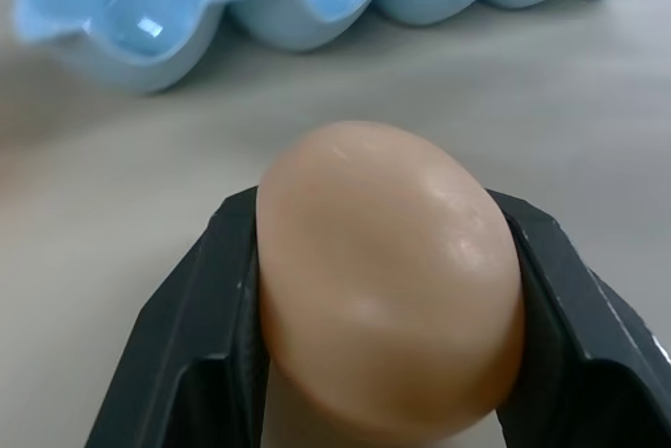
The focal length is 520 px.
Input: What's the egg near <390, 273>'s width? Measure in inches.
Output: 1.3 inches.
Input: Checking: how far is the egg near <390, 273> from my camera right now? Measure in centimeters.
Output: 6.6 centimeters.
